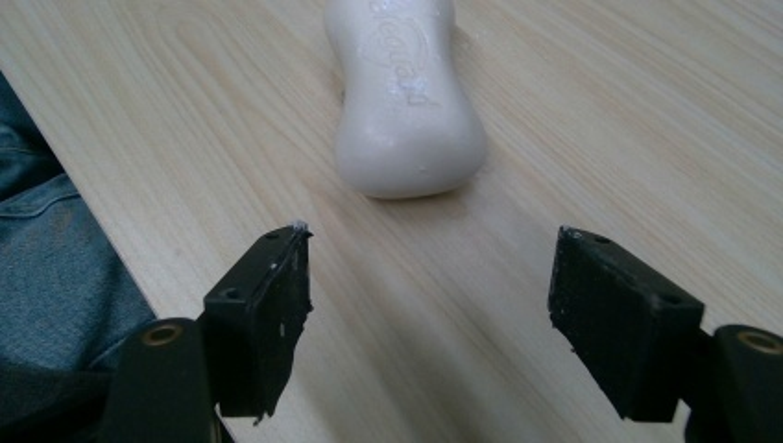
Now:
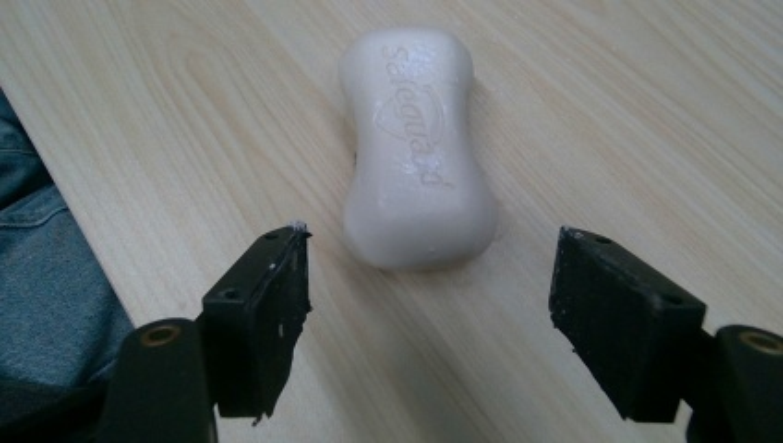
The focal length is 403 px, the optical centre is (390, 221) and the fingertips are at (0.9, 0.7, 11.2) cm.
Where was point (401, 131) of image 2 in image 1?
[386, 60]
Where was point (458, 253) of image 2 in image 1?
[450, 173]
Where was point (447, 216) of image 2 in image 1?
[436, 132]
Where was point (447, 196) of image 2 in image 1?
[435, 114]
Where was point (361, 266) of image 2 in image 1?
[354, 202]
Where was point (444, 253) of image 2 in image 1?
[434, 172]
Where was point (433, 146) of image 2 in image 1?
[417, 71]
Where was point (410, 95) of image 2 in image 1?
[393, 27]
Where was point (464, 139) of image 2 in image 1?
[448, 65]
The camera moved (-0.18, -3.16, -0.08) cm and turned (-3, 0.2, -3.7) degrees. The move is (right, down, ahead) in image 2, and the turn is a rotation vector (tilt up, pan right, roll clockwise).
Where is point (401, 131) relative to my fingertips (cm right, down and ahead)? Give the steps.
In image 1: (386, 60)
Lens distortion: small
Without the rotation = (386, 60) rotated by (3, -0.2, 3.7) degrees = (396, 35)
Shift in y = 35 - 131 = -96 px
Pixels from centre = 35 - 221 = -186 px
Depth = (focal length * move down - pixels from centre * move ahead) / shift = (403 * (-3.16) - (-186) * (-0.08)) / (-96) = (-1273.48 - 14.88) / (-96) = -1288.36 / (-96) = 13.4 cm
Right of the camera = (x - centre x) * depth / focal length = (401 - 390) * 13.4 / 403 = 0.4 cm
Down from the camera = (y - centre y) * depth / focal length = (131 - 221) * 13.4 / 403 = -3.0 cm
Offset = (right, down, depth) - fingertips = (0.4, -3.0, 13.4) - (0.9, 0.7, 11.2) = (-0.5, -3.7, 2.2) cm
Between the fingers? no
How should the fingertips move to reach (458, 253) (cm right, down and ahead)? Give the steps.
In image 1: (450, 173)
Lens distortion: small
Without the rotation = (450, 173) rotated by (3, -0.2, 3.7) degrees = (453, 155)
Shift in y = 155 - 253 = -98 px
Pixels from centre = 155 - 221 = -66 px
Depth = (focal length * move down - pixels from centre * move ahead) / shift = (403 * (-3.16) - (-66) * (-0.08)) / (-98) = (-1273.48 - 5.28) / (-98) = -1278.76 / (-98) = 13.0 cm
Right of the camera = (x - centre x) * depth / focal length = (458 - 390) * 13.0 / 403 = 2.2 cm
Down from the camera = (y - centre y) * depth / focal length = (253 - 221) * 13.0 / 403 = 1.0 cm
Offset = (right, down, depth) - fingertips = (2.2, 1.0, 13.0) - (0.9, 0.7, 11.2) = (1.3, 0.3, 1.8) cm
Between the fingers? no
